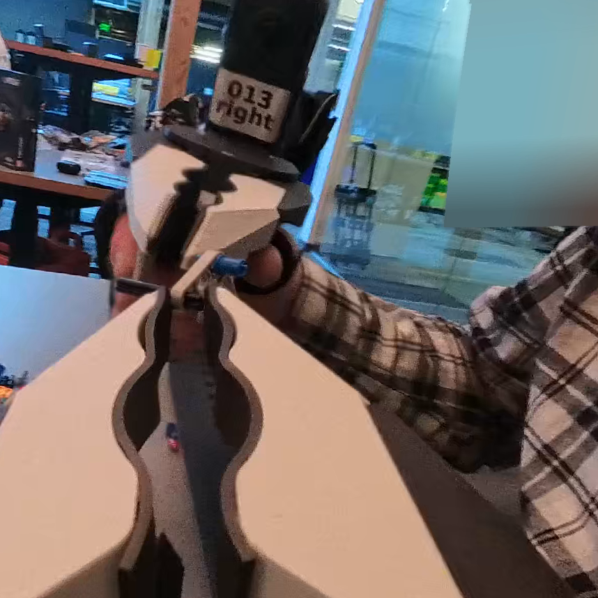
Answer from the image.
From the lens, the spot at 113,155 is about 2.404 m away.
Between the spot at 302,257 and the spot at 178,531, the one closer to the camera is the spot at 178,531.
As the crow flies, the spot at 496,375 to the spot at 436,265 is 4.296 m.
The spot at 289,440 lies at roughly 0.087 m from the camera.
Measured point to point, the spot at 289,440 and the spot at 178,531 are 0.263 m apart.
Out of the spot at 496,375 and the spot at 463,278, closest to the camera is the spot at 496,375.
